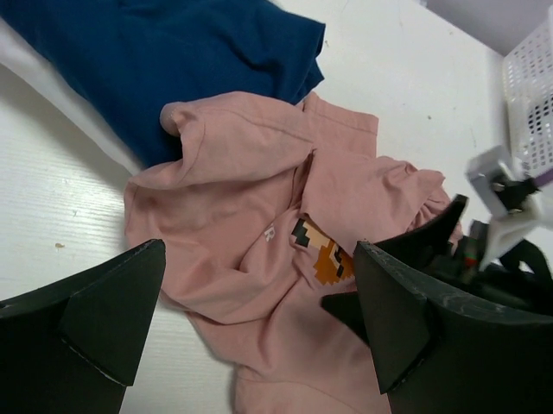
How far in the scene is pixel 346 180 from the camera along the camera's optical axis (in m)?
0.389

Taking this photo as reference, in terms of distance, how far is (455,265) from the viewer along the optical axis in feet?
0.721

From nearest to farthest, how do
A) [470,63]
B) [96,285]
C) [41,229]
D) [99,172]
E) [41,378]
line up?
[41,378]
[96,285]
[41,229]
[99,172]
[470,63]

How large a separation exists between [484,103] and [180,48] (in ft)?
1.918

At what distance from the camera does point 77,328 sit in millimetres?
85

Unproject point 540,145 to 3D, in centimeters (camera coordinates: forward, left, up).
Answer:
(55.8, -45.0, 10.8)

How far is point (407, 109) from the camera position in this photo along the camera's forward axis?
51.6 centimetres

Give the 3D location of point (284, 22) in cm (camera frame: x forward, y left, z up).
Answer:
(29.9, -1.3, 16.7)

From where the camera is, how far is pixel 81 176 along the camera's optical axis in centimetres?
30.0

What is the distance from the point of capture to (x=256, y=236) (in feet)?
1.183

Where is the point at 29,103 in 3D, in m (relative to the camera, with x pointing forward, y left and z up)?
(0.293, 0.210, 0.094)

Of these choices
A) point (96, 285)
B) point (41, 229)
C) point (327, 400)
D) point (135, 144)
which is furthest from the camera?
point (327, 400)

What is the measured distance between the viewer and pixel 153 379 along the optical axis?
29.4 cm

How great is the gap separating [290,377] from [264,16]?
348mm

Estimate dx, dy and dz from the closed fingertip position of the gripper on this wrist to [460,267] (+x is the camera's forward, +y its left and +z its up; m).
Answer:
(0.073, -0.131, -0.021)

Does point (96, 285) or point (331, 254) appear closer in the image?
point (96, 285)

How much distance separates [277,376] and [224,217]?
0.547 ft

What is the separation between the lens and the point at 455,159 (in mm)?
546

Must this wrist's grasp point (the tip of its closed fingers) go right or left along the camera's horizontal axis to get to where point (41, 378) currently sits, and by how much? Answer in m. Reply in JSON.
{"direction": "left", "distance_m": 0.044}

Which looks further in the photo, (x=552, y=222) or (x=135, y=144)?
(x=135, y=144)

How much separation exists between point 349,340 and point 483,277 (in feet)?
0.627

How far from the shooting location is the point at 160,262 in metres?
0.146

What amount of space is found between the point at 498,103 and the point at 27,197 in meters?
0.753

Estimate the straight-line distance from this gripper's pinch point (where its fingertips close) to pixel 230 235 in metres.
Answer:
0.203

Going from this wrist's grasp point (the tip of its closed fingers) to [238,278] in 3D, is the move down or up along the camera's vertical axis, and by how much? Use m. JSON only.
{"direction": "down", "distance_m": 0.042}

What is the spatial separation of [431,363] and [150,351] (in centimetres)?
27.8

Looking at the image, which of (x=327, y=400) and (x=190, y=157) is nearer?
(x=190, y=157)
